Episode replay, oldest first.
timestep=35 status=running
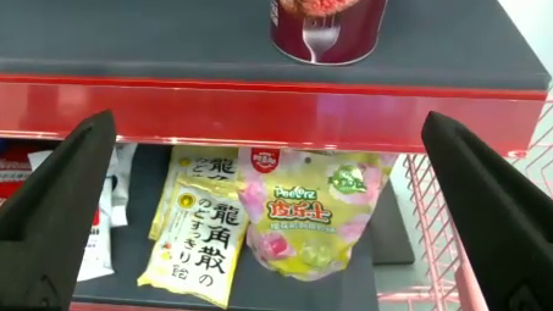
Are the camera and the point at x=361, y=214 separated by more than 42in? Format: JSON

{"value": false}

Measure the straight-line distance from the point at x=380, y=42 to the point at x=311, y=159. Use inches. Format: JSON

{"value_in": 9.7}

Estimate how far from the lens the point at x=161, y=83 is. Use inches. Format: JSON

{"value_in": 8.8}

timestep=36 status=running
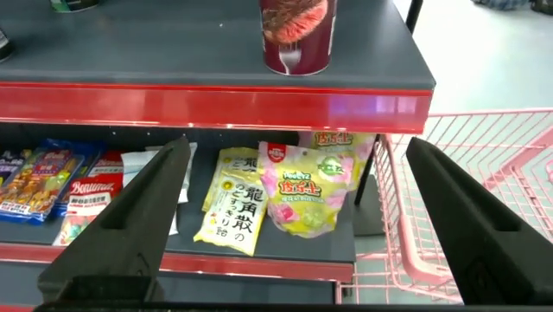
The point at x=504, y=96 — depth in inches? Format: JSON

{"value_in": 70.9}

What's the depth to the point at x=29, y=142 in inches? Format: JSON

{"value_in": 31.6}

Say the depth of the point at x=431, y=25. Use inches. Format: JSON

{"value_in": 93.2}

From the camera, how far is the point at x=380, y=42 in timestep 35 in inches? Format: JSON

{"value_in": 9.6}

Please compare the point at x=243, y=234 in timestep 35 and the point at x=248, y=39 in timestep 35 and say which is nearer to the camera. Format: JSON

{"value": "point at x=248, y=39 in timestep 35"}

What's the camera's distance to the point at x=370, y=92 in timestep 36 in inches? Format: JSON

{"value_in": 9.8}

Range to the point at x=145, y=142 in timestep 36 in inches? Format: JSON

{"value_in": 30.1}

